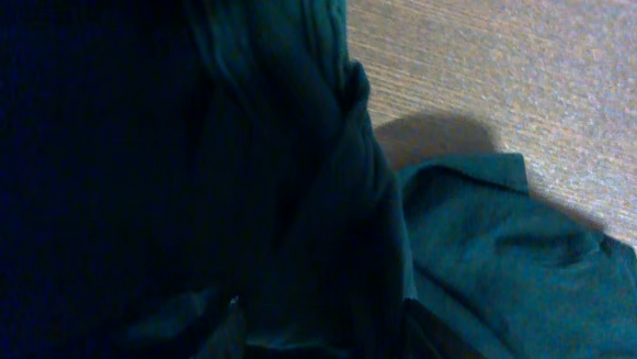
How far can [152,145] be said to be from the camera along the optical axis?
0.15 metres

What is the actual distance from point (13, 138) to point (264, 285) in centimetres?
12.6

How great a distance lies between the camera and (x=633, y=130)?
0.15m

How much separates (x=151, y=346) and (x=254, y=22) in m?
0.14

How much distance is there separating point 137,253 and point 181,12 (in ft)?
0.34

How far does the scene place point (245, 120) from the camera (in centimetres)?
15.3

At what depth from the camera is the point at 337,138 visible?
148mm

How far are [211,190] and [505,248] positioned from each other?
130mm

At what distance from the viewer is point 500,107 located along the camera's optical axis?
156 mm

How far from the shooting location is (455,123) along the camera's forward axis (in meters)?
0.16

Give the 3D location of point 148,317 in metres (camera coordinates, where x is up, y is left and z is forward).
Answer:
(-0.060, 0.073, 0.152)

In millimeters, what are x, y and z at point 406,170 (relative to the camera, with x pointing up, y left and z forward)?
(4, -38, 155)

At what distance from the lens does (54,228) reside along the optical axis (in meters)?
0.15

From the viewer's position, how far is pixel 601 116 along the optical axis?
0.15m

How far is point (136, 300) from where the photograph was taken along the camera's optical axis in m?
0.15

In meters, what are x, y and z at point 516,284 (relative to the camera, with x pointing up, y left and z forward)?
(-0.046, -0.087, 0.153)

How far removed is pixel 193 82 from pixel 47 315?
0.12 meters

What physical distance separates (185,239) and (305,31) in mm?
103
